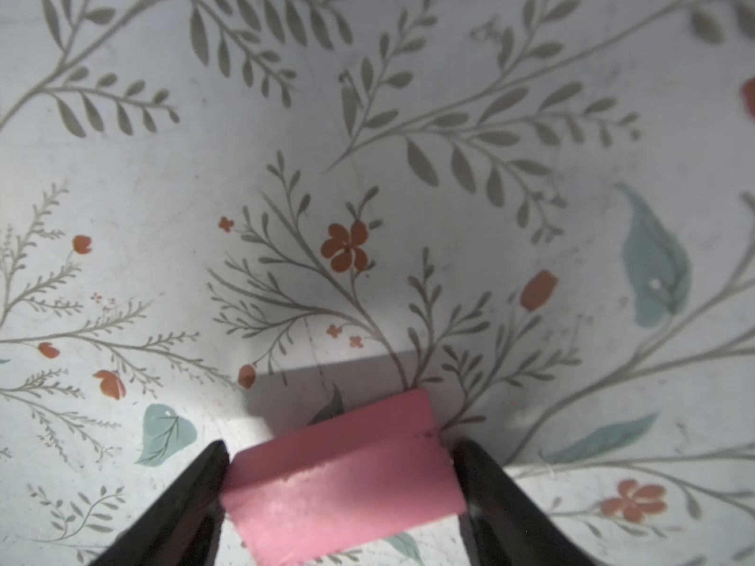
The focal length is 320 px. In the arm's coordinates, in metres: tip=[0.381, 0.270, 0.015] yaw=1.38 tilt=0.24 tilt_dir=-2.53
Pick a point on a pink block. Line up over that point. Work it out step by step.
Pink block: at (343, 485)
Where the gripper would land: (349, 459)
Gap right in the picture ≈ 0.000 m
Gap up in the picture ≈ 0.004 m
Picture right, in the arm's axes = (cos(yaw), sin(yaw)) = (cos(1.38), sin(1.38)) = (0.190, 0.982)
Picture up, in the arm's axes = (-sin(yaw), cos(yaw)) = (-0.982, 0.190)
Move = gap right × picture right + gap up × picture up = 0.000 × (0.190, 0.982) + 0.004 × (-0.982, 0.190) = (-0.004, 0.001) m
Goal = tip + move = (0.381, 0.270) + (-0.004, 0.001) = (0.377, 0.271) m
Length of the move = √((-0.004)² + 0.001²) = 0.004 m
Lined up to begin with (within 0.02 m)? 0.004 < 0.02, so yes
